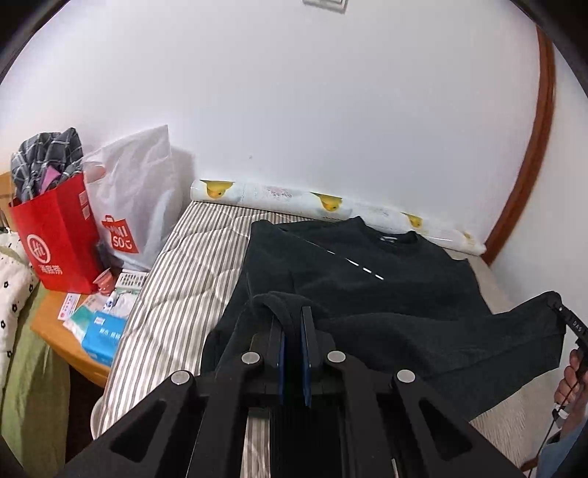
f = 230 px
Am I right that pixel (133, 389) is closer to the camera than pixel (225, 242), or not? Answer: Yes
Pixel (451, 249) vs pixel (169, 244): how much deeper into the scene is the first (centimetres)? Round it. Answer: Approx. 21cm
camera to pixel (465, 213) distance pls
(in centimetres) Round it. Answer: Approx. 54cm
